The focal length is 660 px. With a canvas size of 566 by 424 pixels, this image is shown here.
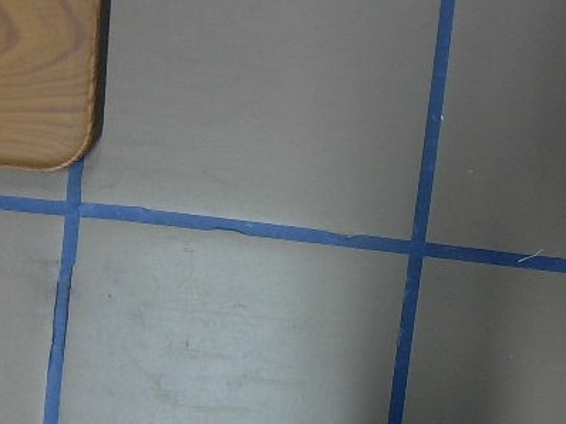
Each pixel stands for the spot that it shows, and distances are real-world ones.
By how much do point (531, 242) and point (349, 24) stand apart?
198 mm

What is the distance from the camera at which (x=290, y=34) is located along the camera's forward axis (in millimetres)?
463

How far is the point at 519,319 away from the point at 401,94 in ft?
0.586

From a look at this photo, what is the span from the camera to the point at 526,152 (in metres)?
0.448

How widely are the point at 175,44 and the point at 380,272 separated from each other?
0.212m

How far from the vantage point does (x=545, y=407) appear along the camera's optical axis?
0.447m

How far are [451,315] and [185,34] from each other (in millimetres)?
269

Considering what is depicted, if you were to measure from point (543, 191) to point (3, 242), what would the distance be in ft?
1.245

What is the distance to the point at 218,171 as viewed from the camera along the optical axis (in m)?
0.467

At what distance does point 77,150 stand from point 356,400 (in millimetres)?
260

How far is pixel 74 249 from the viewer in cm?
47.6

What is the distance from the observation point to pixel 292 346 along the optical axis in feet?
1.517

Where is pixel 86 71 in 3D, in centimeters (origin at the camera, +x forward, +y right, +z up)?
(47.2, -13.4, 9.5)

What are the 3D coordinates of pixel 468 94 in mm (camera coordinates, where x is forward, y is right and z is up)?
(452, 129, 82)

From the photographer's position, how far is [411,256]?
0.455m

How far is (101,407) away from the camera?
0.474m

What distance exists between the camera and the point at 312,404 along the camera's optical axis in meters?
0.461

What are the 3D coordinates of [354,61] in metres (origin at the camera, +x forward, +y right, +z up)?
(0.459, 0.050, 0.104)
